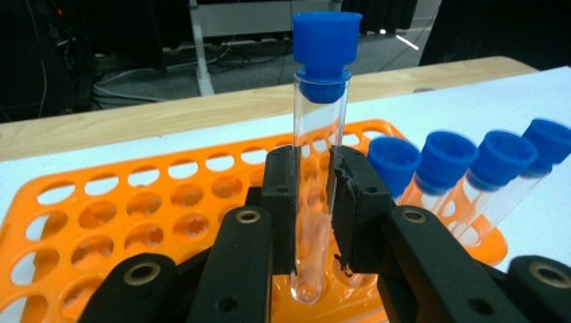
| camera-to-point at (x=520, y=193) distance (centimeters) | 12 |
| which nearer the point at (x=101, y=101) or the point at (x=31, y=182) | point at (x=31, y=182) |
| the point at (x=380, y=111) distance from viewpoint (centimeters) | 33 |
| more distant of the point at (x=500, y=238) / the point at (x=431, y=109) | point at (x=431, y=109) |
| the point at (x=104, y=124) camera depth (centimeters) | 32 |
